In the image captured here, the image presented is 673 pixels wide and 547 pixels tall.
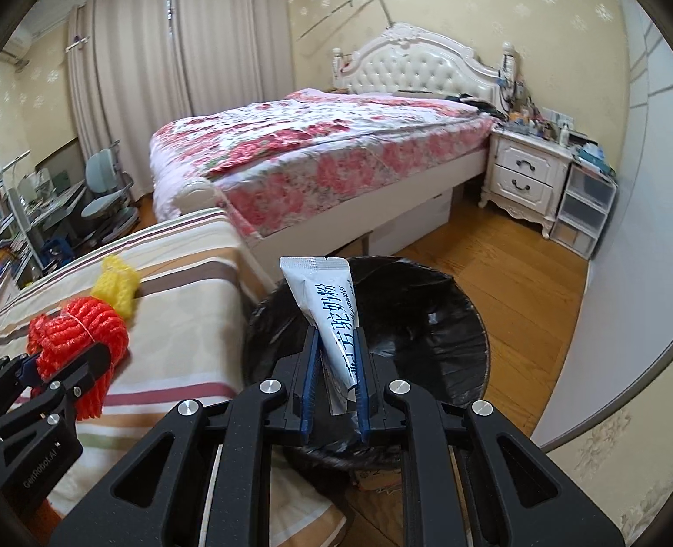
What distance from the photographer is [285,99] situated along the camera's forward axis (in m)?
2.050

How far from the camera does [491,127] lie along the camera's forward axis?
4.044ft

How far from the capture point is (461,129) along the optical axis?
1070mm

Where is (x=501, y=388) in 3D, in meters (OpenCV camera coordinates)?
(0.546, 0.382, 0.705)

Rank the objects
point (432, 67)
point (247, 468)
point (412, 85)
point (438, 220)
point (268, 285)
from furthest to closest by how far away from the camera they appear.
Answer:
point (412, 85) → point (432, 67) → point (438, 220) → point (268, 285) → point (247, 468)

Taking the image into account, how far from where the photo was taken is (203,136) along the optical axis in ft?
3.346

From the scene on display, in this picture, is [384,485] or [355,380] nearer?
[355,380]

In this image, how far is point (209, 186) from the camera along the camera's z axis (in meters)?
0.510

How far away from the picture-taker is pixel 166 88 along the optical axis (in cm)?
176.1

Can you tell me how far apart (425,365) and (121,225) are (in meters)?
2.471

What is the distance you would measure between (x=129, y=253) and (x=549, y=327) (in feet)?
4.394

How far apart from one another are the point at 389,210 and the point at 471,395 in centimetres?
89.4

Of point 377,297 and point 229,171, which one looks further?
point 229,171

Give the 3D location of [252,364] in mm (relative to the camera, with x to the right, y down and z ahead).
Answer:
(-90, 98, 269)

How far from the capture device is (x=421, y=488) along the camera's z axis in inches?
1.64

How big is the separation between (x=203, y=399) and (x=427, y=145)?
3.661 feet

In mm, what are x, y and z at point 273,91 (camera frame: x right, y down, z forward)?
(-728, -2101, 2526)

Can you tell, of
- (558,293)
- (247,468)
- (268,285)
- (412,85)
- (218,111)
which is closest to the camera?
(247,468)

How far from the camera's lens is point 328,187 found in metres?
0.772

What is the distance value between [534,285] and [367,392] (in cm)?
133.7

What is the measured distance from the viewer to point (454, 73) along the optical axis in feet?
4.779

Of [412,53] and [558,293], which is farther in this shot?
[412,53]

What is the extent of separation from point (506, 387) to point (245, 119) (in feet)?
5.990
